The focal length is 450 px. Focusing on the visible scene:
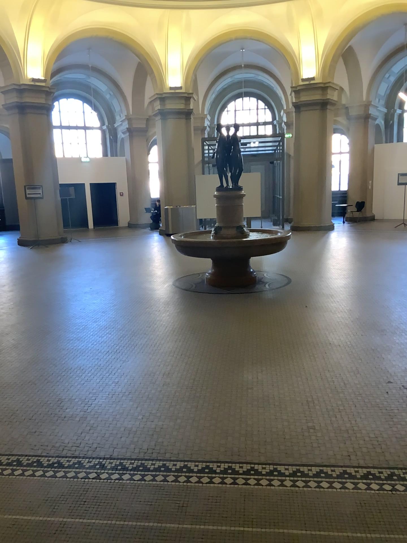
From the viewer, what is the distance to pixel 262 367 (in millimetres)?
3867

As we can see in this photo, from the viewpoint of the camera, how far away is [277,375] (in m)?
3.69

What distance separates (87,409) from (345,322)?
2971mm

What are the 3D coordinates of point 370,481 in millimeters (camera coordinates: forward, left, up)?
(2324, -870, -1115)

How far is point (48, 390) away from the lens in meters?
3.54

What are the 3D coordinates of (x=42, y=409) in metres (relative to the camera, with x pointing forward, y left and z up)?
(3.24, 1.15, -1.03)

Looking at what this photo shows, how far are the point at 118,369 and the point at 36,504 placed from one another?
1711mm

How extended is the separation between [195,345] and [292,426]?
169 cm

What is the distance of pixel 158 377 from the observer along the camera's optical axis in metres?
3.72

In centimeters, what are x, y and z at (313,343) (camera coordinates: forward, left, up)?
(436, -108, -76)

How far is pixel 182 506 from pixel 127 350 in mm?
2288

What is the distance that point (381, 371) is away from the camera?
3.66 metres

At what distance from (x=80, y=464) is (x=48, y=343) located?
88.1 inches

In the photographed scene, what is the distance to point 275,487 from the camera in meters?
2.31

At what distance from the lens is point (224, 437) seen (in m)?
2.79

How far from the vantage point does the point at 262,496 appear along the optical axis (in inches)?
88.5

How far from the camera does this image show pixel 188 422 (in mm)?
2988
